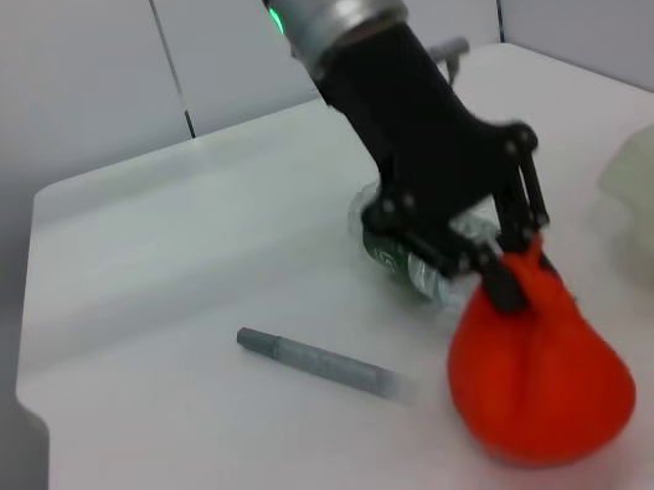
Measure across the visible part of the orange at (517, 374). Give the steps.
Actual span ≈ 7.4 cm
Edge pixels: (459, 413), (590, 326)
Span in the image = √((590 − 459)² + (413 − 326)²) = 157 px
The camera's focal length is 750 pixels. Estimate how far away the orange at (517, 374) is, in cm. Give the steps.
Depth = focal length × actual span ÷ span in the image = 750 × 7.4 ÷ 157 = 35.4 cm
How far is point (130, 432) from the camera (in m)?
0.46
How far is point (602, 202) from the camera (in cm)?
56.1
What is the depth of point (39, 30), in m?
0.81
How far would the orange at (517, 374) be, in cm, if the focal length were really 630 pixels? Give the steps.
Depth = focal length × actual span ÷ span in the image = 630 × 7.4 ÷ 157 = 29.7 cm
